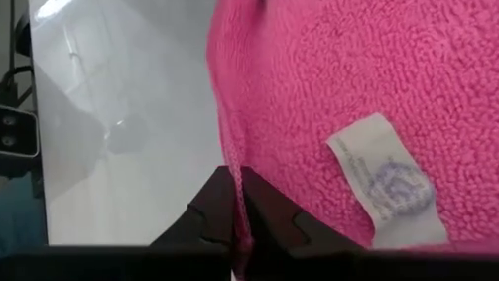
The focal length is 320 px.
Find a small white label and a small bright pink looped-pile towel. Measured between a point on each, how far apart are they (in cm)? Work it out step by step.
Small white label: pixel (391, 186), depth ≈ 11.6 cm
Small bright pink looped-pile towel: pixel (380, 32), depth ≈ 13.5 cm
Gap across the image ≈ 6.2 cm
Depth gap = 13.5 − 11.6 = 1.9 cm
Straight-line distance = √(gap across the image² + depth gap²) = √(6.2² + 1.9²) = 6.5 cm
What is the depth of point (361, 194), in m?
0.121
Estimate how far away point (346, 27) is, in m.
0.144
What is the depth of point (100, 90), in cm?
24.3
